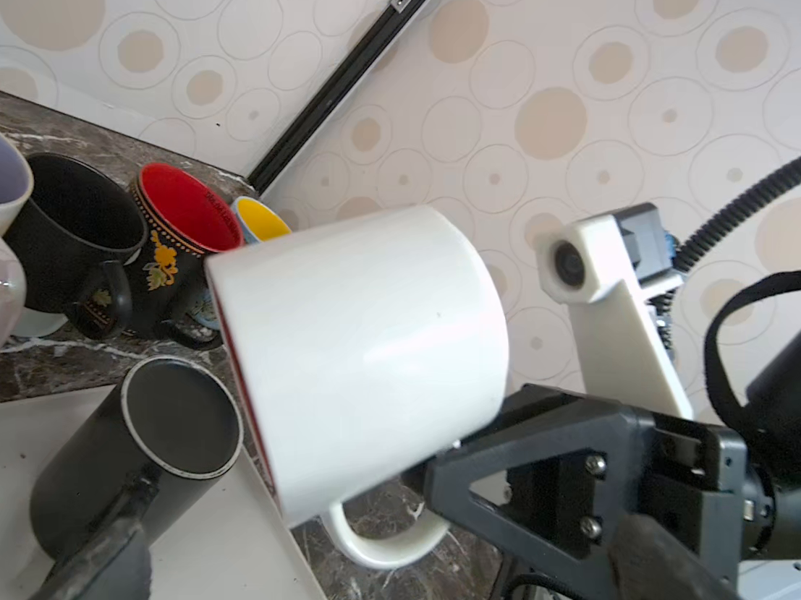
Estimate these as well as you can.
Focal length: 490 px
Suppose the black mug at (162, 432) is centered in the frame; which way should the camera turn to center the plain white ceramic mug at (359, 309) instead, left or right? Right
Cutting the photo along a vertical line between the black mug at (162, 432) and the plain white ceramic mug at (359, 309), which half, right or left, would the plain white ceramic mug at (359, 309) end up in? Right
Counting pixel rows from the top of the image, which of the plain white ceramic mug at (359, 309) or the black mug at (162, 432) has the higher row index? The black mug
